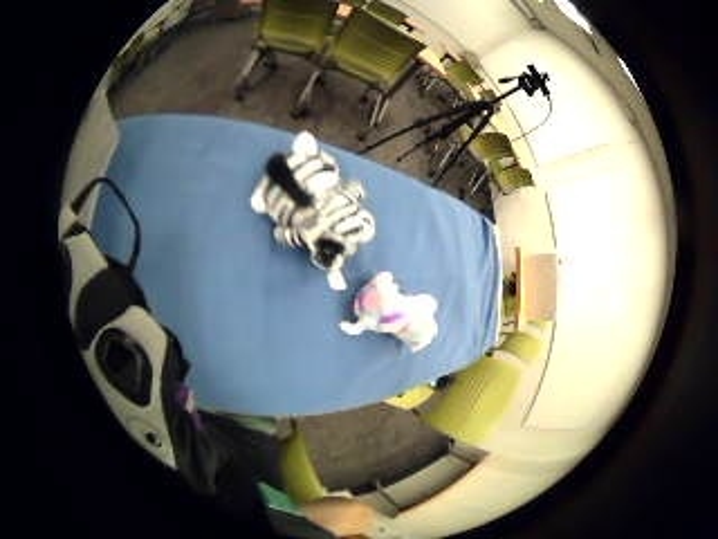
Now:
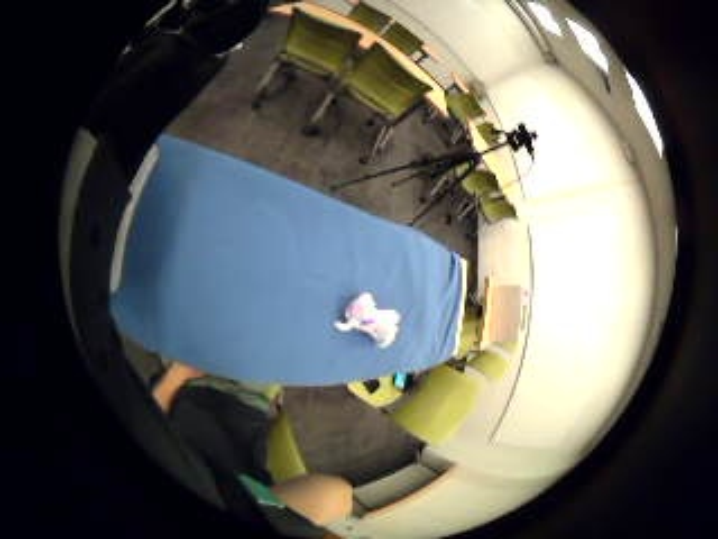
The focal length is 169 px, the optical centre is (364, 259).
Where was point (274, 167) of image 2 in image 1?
hidden
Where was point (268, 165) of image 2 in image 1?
hidden
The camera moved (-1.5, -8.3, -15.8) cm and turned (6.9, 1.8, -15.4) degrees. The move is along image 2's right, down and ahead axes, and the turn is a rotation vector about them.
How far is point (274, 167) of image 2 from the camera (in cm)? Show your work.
Same point in image 1: hidden, so can't triangulate
Depth ~ 96.5 cm
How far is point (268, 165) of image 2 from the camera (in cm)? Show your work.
Same point in image 1: hidden, so can't triangulate
Depth ~ 94.3 cm
